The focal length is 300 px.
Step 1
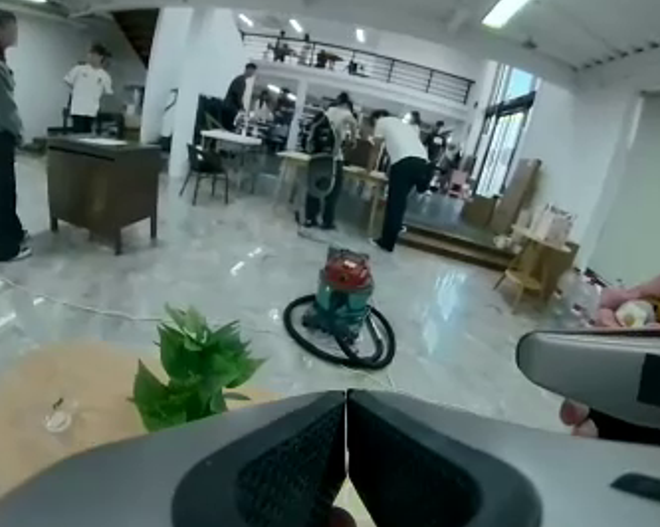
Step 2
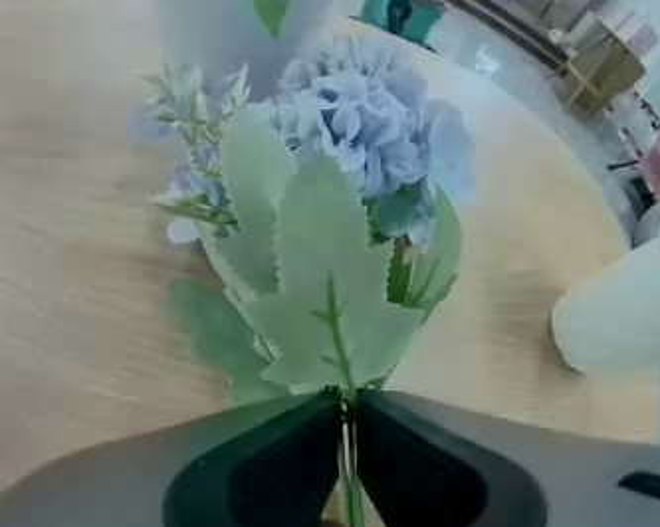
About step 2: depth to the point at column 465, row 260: 0.6 feet
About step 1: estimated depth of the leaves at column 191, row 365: 1.4 feet
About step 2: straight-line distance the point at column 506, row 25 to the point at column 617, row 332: 11.8 feet
